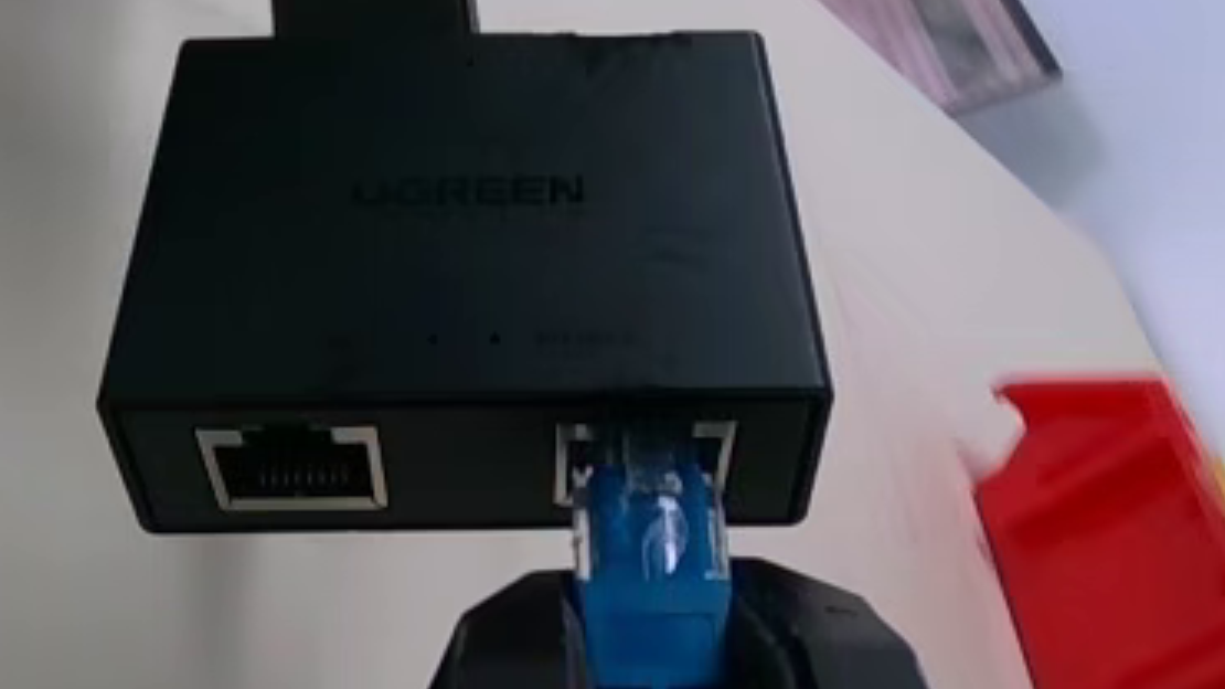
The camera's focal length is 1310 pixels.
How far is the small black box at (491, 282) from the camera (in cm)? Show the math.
Actual span ≈ 6.1 cm
Edges: (129, 287), (811, 278)
Span in the image = √((811 − 129)² + (287 − 278)²) = 682 px
Distance from the camera = focal length × actual span ÷ span in the image = 1310 × 6.1 ÷ 682 = 11.7 cm
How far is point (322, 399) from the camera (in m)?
0.110
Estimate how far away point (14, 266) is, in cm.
22.2
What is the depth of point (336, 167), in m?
0.127
